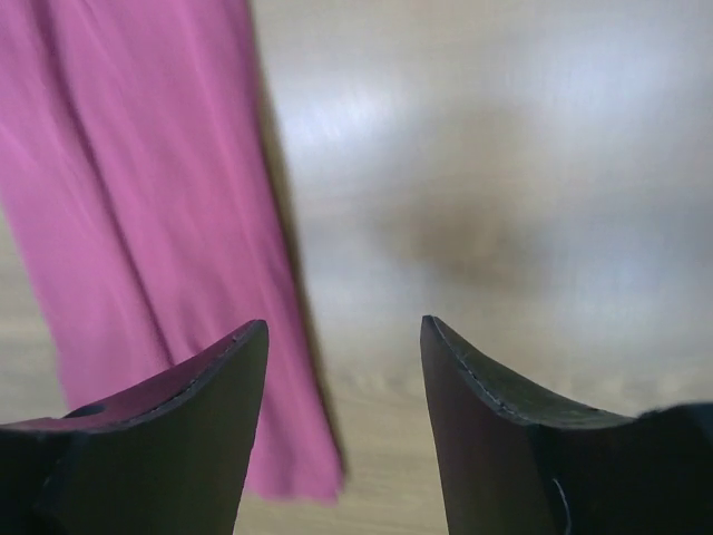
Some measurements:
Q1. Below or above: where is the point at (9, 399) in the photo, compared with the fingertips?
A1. Below.

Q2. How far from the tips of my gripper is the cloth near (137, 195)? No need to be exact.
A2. Around 14 cm.

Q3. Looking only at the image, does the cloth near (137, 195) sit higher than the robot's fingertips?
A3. Yes.

